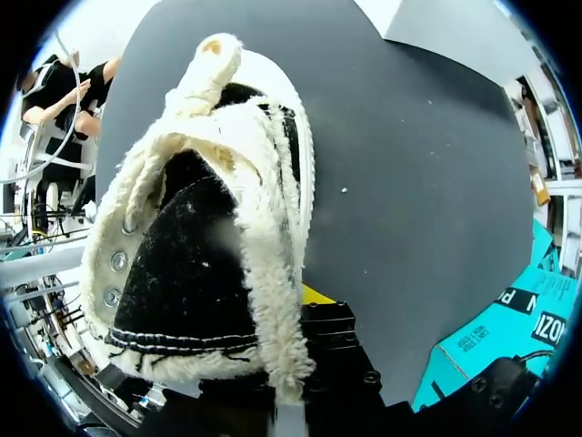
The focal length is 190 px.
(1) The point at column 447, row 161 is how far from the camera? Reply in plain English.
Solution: Its depth is about 130 millimeters.
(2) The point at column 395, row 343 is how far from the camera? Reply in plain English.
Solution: Its depth is about 140 millimeters.
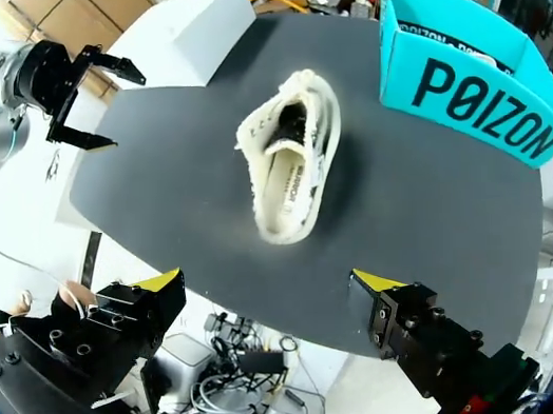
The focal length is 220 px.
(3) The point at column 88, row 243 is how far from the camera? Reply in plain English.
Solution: Its depth is about 1238 millimeters.
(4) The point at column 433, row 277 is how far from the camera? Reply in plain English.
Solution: Its depth is about 244 millimeters.
